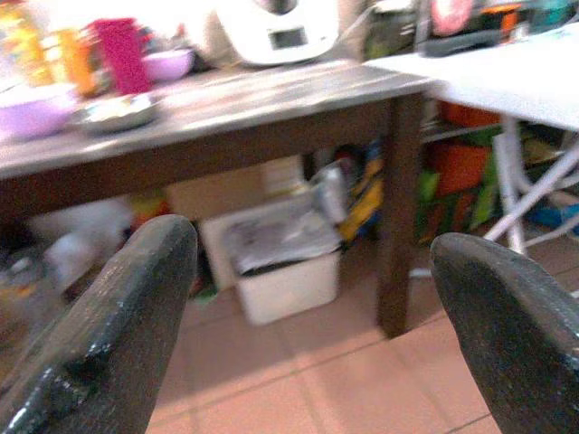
Input: Depth of the spot at (398, 312) from the viewer in cm? Answer in JSON.
Output: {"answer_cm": 101.1}
Input: how far is the spot at (398, 312) from the spot at (351, 67) in real life
(in cm) Answer in JSON.
Output: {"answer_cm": 65.5}
Input: Say which is nearer to the lens: the spot at (353, 339) or the spot at (351, 67). Answer in JSON.
Output: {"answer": "spot at (351, 67)"}
Input: How far back from the lens is the spot at (228, 118) in cm? Answer in JSON.
Output: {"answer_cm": 59.4}
